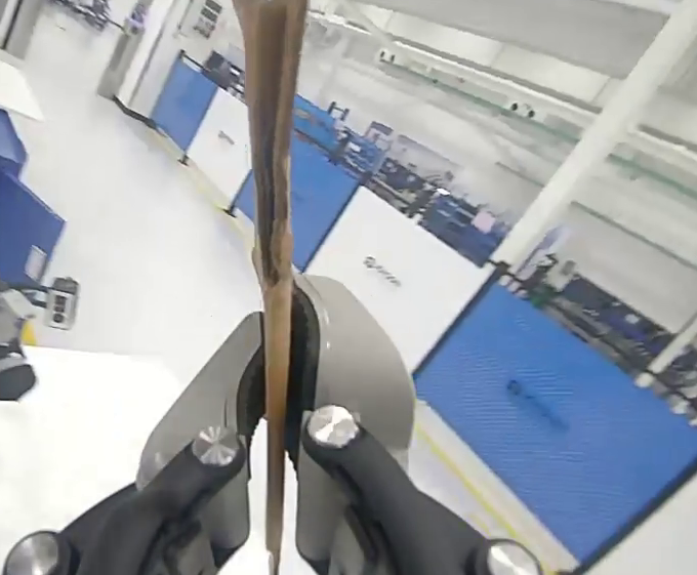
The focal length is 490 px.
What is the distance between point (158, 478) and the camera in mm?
79

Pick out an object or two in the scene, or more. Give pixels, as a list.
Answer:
- carton (296, 48)

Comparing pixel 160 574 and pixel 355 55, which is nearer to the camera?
pixel 160 574

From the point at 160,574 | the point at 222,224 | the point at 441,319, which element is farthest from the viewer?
the point at 222,224

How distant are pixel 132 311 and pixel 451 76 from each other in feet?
13.97

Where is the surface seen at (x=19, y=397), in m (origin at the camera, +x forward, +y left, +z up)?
(0.543, 0.394, -0.133)

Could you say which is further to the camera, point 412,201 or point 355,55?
point 355,55

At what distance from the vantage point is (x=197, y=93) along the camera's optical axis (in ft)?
18.59

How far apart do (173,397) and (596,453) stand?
2.62 meters

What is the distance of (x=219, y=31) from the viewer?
5.36 m

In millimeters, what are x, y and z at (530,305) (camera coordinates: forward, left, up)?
(3315, -1176, -109)

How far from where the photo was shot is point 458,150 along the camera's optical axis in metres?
4.88

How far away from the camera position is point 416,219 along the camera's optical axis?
4215 millimetres

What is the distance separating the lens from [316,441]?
0.282 feet

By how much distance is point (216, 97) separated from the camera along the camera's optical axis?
5.70m

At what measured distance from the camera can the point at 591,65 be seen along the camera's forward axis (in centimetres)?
471.4

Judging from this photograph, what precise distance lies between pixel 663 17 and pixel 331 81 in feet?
10.21

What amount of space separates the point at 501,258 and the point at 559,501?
1678mm
